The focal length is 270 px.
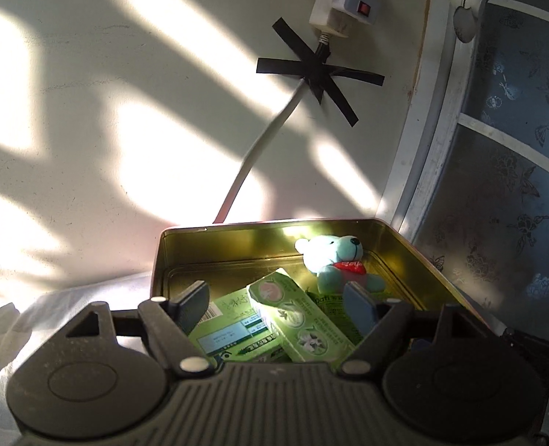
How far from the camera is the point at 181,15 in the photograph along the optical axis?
0.658ft

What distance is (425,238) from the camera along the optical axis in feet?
1.806

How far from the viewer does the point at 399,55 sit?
0.378 meters

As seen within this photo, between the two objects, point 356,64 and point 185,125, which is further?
point 356,64

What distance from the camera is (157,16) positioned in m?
0.189

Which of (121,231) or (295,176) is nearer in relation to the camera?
(121,231)

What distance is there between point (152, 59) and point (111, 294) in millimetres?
267

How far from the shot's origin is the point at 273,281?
245mm

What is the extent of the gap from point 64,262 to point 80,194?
9.6 centimetres

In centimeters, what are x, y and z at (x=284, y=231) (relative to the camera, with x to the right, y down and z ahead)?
(1.3, 1.1, 35.4)

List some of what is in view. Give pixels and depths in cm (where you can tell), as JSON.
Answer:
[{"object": "taped cable", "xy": [258, 147]}, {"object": "green toothpaste box", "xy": [300, 317], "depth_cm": 21.9}, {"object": "open gold-lined tin", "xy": [223, 243], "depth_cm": 33.9}, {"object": "small blue teddy bear", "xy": [337, 265], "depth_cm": 29.9}, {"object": "blue patterned door panel", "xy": [509, 170]}]

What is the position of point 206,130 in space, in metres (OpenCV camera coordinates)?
(-0.076, -0.104, 0.288)

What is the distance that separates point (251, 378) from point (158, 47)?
0.279m

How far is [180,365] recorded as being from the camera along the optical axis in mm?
60

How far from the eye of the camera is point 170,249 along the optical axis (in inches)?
12.42

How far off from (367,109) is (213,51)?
0.271m

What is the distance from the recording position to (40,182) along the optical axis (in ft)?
0.670

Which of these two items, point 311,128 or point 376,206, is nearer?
point 311,128
